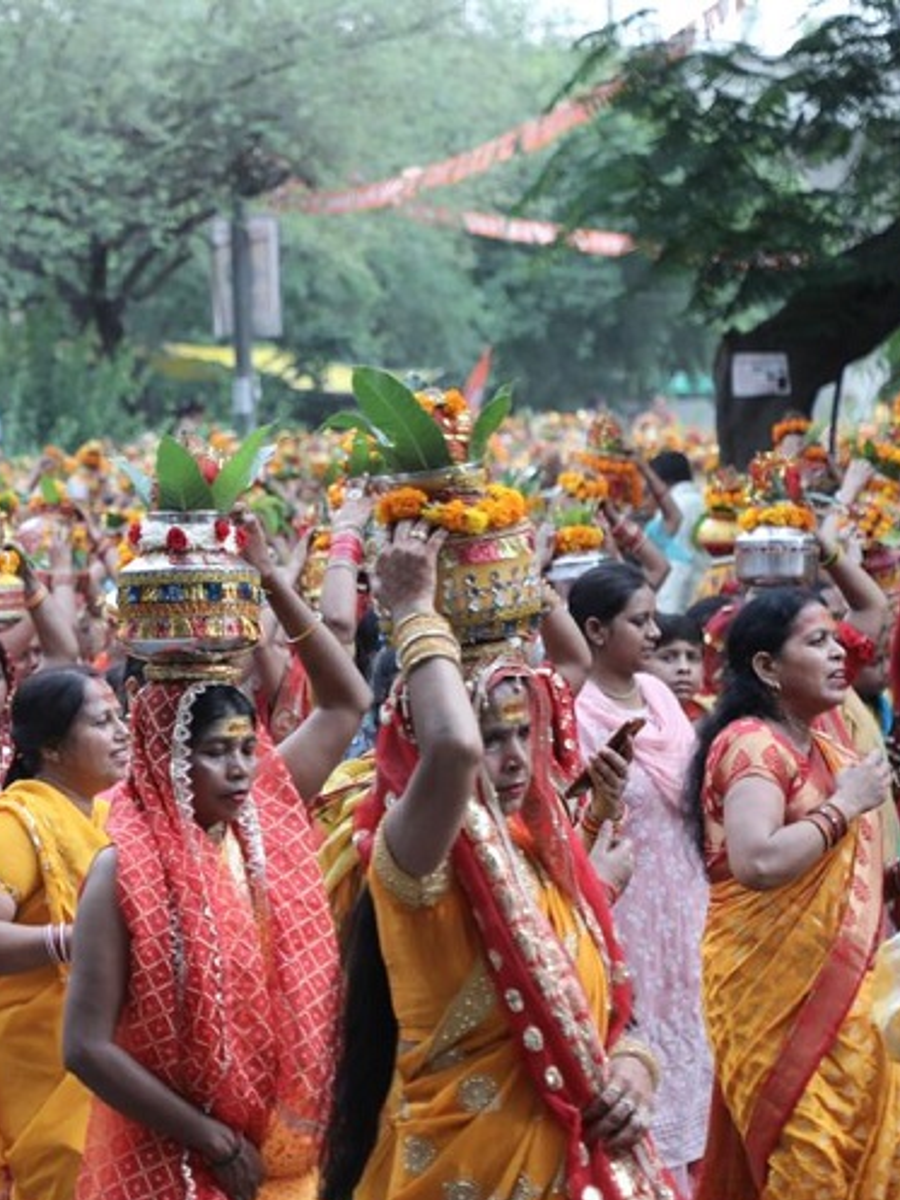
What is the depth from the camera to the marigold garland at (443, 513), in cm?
530.9
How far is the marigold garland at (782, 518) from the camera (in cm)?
918.0
